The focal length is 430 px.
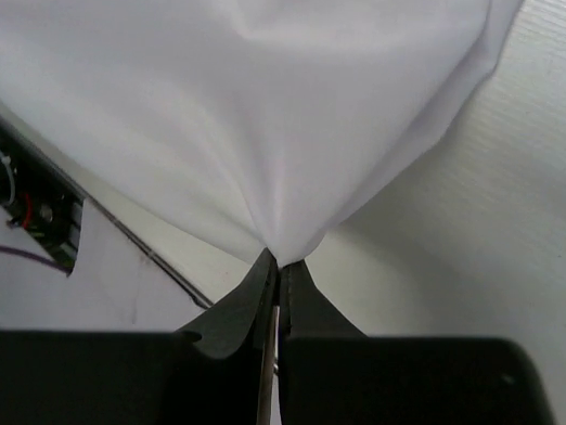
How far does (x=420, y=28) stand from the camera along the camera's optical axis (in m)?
0.202

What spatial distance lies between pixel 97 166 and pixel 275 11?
0.404 ft

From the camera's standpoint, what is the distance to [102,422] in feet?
0.099

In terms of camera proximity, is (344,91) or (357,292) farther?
(357,292)

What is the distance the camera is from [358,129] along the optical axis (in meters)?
0.201

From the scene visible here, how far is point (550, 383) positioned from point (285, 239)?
7.13 inches

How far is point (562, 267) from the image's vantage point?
20.1 cm

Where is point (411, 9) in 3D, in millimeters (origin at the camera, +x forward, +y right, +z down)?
(204, 63, -100)

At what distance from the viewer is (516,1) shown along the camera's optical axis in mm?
184

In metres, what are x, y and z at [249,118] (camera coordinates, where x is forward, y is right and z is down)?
(0.203, -0.016, -0.045)

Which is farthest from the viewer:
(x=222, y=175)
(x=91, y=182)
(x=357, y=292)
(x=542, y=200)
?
(x=91, y=182)

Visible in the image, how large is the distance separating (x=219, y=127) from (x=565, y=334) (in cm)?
20.0

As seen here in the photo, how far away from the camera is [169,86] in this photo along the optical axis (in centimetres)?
21.3

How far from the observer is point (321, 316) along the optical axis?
0.085 m

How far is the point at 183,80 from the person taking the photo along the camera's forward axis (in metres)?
0.217

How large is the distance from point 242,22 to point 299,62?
4.3cm

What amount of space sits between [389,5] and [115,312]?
0.387 m

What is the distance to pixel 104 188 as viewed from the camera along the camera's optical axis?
1.326 feet

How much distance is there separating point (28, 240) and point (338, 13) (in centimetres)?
46.8

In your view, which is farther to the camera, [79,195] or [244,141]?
[79,195]

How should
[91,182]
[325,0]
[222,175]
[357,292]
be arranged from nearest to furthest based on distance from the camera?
1. [222,175]
2. [325,0]
3. [357,292]
4. [91,182]

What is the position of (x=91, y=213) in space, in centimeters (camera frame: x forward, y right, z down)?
(42.1, -18.6, 0.0)
